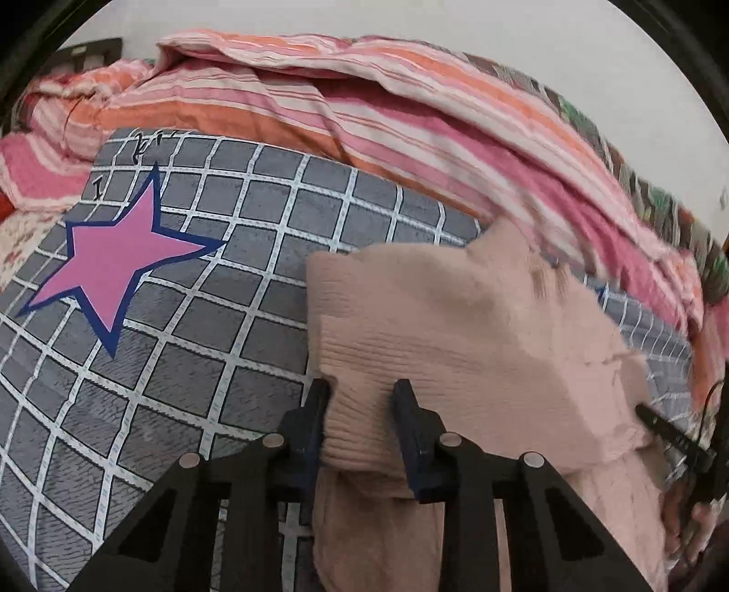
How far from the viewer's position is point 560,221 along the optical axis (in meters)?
0.236

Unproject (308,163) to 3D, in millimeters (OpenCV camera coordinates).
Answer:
(-43, -127, 203)

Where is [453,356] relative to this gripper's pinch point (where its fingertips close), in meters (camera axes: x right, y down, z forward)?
(0.055, -0.012, 0.028)

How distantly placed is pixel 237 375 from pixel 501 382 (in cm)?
15.1

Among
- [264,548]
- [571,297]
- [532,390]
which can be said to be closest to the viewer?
[264,548]

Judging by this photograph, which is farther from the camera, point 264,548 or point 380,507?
point 380,507

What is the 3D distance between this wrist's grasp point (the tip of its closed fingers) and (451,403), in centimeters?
4.9

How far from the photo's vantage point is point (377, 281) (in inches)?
7.35

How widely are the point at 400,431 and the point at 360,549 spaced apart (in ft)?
0.185

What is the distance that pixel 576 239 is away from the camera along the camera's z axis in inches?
9.59

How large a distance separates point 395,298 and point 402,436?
10.5cm

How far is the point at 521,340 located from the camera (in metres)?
0.182

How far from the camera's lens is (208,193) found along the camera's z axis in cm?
19.3

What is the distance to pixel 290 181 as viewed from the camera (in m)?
0.200

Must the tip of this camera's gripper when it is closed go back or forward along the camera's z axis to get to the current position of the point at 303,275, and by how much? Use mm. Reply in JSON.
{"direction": "forward", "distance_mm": 67}

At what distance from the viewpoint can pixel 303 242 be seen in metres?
0.202

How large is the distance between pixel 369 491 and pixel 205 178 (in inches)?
9.88

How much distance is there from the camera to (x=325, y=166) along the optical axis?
8.12 inches

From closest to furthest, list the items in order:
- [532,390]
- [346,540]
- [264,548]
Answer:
1. [264,548]
2. [346,540]
3. [532,390]

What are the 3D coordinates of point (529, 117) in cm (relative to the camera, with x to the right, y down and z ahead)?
(17.9, -21.2, 20.0)

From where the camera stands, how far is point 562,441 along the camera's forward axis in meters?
0.128

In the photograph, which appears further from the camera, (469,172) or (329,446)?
(469,172)

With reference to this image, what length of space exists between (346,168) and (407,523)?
244 mm

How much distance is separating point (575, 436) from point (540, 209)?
0.221 m

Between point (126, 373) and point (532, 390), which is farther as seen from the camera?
point (532, 390)

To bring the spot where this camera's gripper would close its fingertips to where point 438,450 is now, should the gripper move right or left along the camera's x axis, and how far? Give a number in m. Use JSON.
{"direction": "right", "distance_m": 0.023}

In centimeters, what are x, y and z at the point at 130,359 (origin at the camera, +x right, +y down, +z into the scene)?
(-12.2, 2.2, 11.0)
